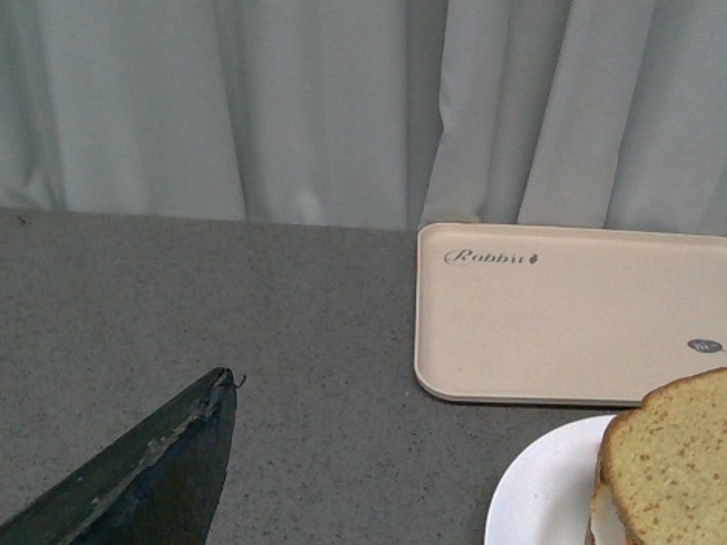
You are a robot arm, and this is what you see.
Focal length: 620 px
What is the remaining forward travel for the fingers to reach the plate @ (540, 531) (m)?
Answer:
0.166 meters along the approach axis.
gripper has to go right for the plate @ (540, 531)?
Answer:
yes
